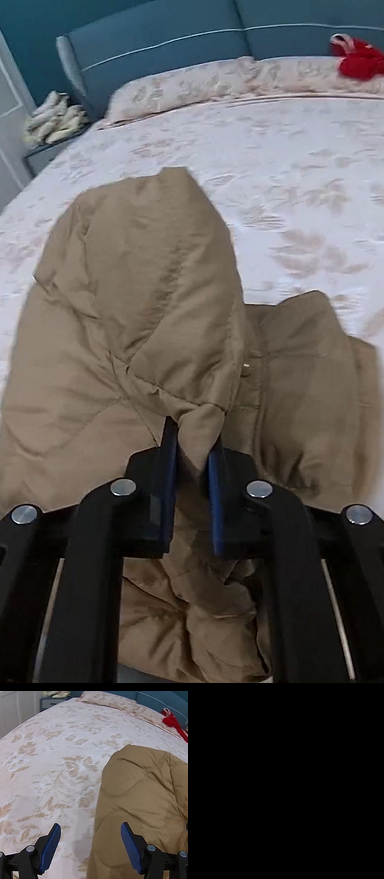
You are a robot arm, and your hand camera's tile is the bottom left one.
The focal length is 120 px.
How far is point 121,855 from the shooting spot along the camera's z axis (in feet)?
0.48

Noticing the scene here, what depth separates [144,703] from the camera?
4.126ft

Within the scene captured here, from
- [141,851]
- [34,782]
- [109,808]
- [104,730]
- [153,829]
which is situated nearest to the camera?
[141,851]

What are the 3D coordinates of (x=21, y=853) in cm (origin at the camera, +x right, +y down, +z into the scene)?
(-4.8, 4.4, 5.6)

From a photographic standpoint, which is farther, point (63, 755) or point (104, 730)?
point (104, 730)

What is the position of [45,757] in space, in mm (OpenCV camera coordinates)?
(-189, -110, 424)

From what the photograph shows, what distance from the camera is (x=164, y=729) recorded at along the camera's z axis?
1135 millimetres

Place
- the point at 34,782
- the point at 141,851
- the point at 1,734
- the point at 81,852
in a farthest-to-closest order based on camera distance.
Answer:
the point at 1,734
the point at 34,782
the point at 81,852
the point at 141,851

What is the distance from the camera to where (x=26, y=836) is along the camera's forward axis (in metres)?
0.23

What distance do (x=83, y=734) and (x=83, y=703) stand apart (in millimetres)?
871

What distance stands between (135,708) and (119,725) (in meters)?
0.67

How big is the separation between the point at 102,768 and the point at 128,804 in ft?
0.92

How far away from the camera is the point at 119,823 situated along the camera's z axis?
0.565 ft

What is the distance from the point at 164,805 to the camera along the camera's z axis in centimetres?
17.4

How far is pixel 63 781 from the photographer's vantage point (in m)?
0.37

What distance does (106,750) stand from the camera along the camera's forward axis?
528 millimetres

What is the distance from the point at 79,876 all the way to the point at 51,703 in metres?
2.00

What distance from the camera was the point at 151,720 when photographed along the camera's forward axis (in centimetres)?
113.4

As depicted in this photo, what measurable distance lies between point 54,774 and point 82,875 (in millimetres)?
315

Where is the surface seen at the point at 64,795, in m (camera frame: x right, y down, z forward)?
(-0.088, 0.030, 0.339)

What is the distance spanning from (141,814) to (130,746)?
0.518 feet

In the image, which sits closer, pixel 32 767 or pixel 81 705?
pixel 32 767

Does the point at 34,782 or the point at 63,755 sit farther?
the point at 63,755
